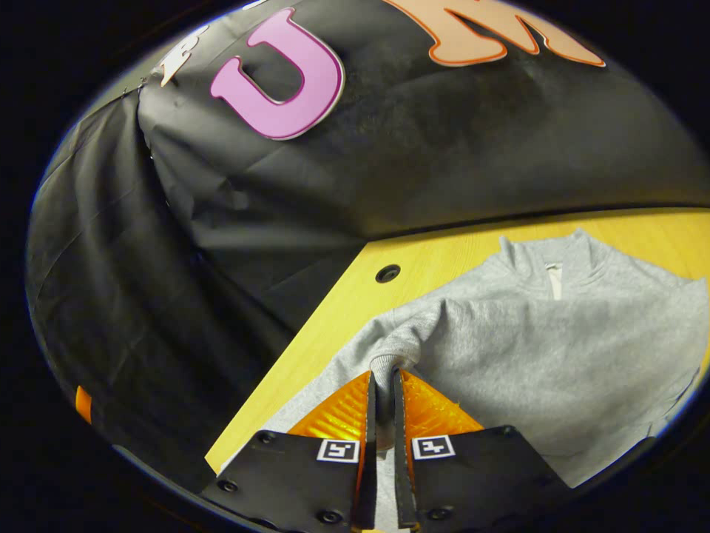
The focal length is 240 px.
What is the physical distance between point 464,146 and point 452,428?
39.7 centimetres

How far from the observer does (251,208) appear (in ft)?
1.788

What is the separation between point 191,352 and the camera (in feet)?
2.143

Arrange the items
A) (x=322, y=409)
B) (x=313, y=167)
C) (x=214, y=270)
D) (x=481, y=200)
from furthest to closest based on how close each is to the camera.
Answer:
(x=214, y=270) → (x=313, y=167) → (x=481, y=200) → (x=322, y=409)

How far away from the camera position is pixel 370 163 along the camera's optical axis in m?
0.396

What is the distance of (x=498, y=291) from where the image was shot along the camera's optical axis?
26.1cm

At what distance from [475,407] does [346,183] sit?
0.455m

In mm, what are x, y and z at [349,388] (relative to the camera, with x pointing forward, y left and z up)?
(109, 4, -71)

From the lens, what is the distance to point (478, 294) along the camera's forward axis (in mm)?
275

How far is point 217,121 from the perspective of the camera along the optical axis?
38.8 centimetres

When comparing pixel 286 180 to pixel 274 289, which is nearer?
pixel 286 180

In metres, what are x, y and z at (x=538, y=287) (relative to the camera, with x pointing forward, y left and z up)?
(0.229, -0.226, -0.029)

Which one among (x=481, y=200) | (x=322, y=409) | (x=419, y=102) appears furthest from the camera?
(x=481, y=200)

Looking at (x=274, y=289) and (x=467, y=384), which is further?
(x=274, y=289)

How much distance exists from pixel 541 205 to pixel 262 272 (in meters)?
0.715

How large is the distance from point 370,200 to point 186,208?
53.9cm

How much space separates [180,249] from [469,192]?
831 millimetres

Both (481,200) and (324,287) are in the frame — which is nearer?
(481,200)

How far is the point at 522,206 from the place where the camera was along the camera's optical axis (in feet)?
1.076

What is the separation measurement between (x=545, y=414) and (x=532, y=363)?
58 millimetres

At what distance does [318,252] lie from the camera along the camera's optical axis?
61.7 centimetres

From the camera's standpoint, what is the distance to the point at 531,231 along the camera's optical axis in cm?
33.1

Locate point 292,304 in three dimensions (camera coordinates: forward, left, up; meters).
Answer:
(0.762, 0.209, -0.141)
